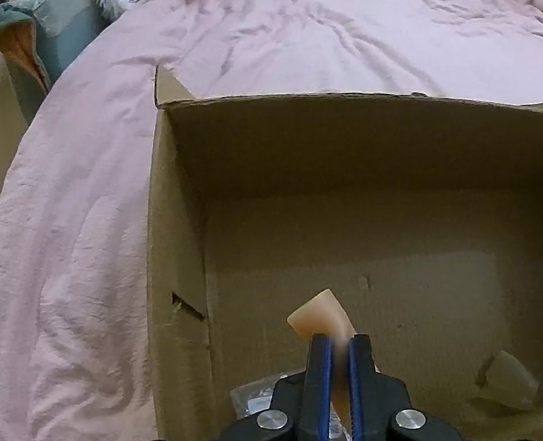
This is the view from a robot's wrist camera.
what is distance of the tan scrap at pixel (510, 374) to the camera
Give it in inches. Around 7.8 in.
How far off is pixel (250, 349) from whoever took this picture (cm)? About 22.4 cm.
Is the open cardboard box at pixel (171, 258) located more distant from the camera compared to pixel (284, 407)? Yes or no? Yes.
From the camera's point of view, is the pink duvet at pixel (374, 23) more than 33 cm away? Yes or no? Yes.
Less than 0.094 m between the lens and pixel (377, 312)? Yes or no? No.
